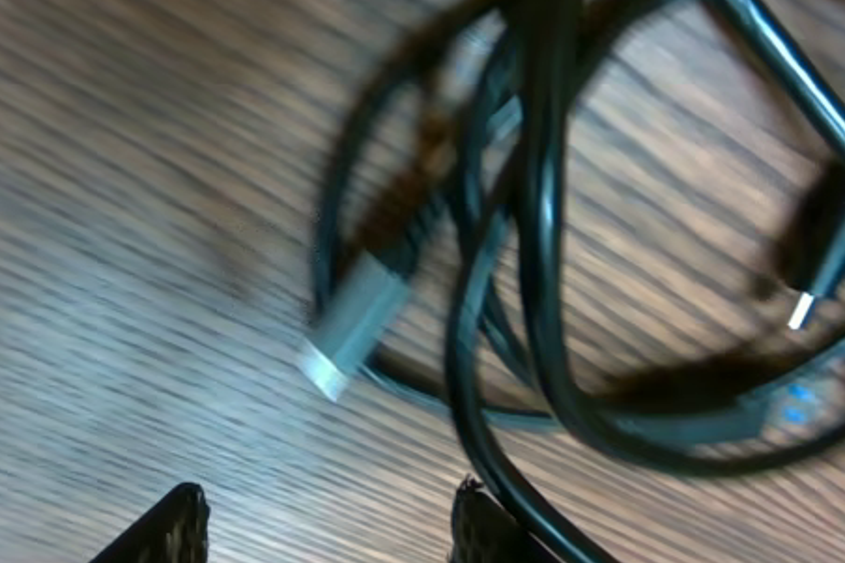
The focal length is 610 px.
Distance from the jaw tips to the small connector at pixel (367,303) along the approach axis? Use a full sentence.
The approach depth from the fingertips to the small connector at pixel (367,303) is about 2.9 centimeters.
